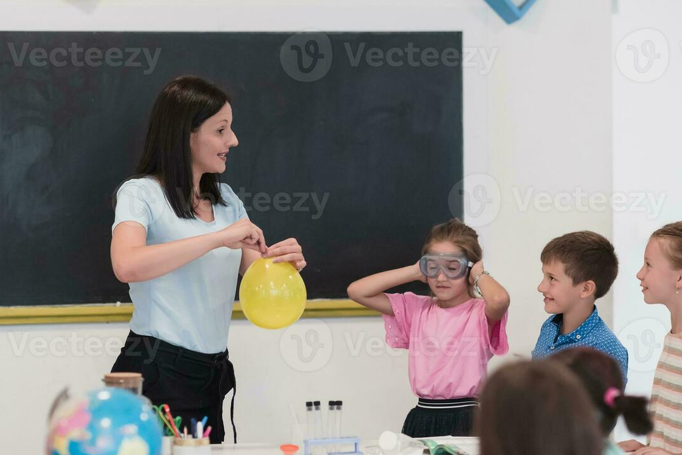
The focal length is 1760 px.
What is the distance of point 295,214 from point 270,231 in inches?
4.1

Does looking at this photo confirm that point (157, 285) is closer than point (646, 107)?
Yes

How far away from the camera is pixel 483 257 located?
19.7ft

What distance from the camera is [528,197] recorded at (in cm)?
613

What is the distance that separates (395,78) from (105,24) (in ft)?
3.29

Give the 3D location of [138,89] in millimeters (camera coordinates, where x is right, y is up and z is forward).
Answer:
(-672, 457, 5826)

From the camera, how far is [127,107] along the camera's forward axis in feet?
19.1

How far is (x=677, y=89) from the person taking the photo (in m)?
8.43

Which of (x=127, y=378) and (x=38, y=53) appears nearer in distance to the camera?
(x=127, y=378)

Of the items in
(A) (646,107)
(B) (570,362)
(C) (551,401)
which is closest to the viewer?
(C) (551,401)

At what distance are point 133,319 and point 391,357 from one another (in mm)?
1509

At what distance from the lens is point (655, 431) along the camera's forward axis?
14.6 feet

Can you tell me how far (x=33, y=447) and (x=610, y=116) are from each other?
2285 mm

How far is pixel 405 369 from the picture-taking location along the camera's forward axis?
6036 mm

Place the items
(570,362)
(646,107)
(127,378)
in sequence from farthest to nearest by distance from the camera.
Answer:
(646,107)
(127,378)
(570,362)

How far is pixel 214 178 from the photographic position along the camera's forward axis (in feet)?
16.5

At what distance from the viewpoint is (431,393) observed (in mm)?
4942

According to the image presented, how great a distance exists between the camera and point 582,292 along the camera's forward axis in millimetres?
4908

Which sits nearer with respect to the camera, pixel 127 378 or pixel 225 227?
pixel 127 378

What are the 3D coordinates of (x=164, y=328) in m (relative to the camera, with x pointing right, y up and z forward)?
(-0.46, -0.26, 4.59)

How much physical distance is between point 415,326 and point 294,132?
3.34 ft

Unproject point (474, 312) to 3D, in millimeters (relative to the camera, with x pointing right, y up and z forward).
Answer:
(384, -243, 5046)

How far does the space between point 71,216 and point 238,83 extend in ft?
2.33
